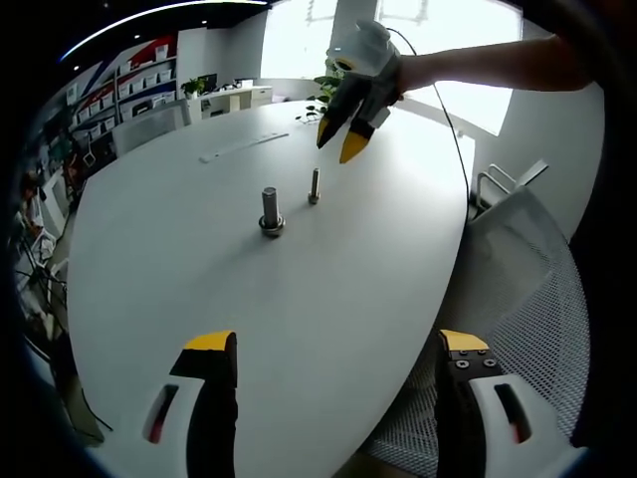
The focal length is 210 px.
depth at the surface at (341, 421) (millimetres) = 137
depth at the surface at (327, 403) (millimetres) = 149
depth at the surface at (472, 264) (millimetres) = 291
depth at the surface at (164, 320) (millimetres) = 174
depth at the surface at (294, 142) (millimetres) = 564
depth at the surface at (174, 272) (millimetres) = 220
